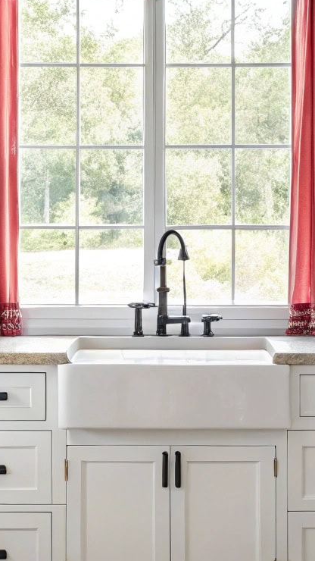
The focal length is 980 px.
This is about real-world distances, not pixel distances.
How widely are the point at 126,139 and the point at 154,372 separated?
1016 millimetres

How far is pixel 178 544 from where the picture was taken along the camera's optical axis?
3.28m

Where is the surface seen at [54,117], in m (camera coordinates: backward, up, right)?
(-3.75, 0.63, -0.40)

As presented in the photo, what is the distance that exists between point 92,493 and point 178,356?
631mm

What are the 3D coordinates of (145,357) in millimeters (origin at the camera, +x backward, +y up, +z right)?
(-3628, -280, -46)

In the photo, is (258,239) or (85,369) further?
(258,239)

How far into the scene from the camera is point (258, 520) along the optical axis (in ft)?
10.8

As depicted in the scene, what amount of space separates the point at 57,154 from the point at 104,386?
3.37ft

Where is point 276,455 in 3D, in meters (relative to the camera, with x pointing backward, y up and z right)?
(-3.28, -0.57, 0.39)

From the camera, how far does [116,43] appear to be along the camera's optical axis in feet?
12.2

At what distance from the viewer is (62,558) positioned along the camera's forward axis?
330 centimetres

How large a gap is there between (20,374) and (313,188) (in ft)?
4.16

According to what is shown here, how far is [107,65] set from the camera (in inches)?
147

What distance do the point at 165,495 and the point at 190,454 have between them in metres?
0.16

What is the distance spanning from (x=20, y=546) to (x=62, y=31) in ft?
6.21

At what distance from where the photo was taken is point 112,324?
3754 mm

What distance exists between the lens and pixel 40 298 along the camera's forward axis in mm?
3800

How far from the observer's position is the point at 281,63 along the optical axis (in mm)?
3733

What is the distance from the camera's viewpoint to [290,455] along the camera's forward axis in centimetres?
329
